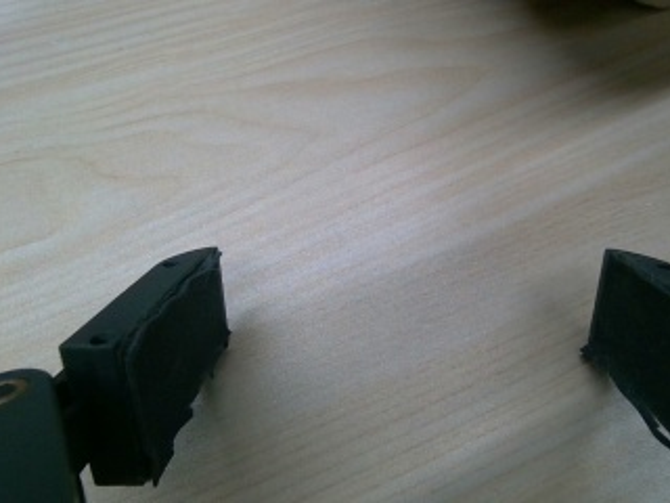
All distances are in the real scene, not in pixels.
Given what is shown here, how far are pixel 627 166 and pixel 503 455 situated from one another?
0.09 m

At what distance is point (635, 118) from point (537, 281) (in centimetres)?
6.5

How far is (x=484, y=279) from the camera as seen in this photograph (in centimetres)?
10.9

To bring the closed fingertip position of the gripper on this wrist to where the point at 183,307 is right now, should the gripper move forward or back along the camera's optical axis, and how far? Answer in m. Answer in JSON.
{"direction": "back", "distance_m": 0.035}

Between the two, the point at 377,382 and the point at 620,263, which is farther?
the point at 377,382

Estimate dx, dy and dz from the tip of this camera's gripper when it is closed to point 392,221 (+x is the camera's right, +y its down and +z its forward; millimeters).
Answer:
(-3, -15, 5)

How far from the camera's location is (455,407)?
0.317 ft

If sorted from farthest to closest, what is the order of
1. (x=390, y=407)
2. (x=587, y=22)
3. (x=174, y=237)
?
(x=587, y=22)
(x=174, y=237)
(x=390, y=407)

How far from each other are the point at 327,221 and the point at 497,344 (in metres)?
0.05

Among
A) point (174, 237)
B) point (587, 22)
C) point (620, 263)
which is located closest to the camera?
point (620, 263)

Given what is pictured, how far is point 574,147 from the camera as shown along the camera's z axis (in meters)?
0.12

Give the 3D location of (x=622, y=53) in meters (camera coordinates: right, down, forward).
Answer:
(0.094, -0.064, 0.140)

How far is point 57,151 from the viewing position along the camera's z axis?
13.5 centimetres

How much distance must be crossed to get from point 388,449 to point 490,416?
23 millimetres

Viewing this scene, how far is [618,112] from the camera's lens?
0.424 ft

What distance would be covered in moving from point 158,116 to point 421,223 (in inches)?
3.34

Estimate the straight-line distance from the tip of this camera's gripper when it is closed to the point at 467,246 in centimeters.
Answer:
1.8

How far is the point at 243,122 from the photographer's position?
0.446 feet

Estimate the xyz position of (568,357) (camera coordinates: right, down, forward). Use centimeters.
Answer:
(5.3, 2.4, 9.9)

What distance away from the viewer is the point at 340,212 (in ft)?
0.39

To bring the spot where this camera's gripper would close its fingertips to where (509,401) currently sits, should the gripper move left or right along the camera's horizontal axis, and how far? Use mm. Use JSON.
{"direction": "right", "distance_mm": 20}

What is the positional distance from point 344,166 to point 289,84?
3.6 cm

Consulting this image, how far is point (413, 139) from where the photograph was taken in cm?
12.9

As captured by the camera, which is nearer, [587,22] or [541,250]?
[541,250]

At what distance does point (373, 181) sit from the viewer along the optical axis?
0.12 meters

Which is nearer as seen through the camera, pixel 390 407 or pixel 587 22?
pixel 390 407

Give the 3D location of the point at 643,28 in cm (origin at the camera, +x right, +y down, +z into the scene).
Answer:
(10.4, -7.5, 14.5)
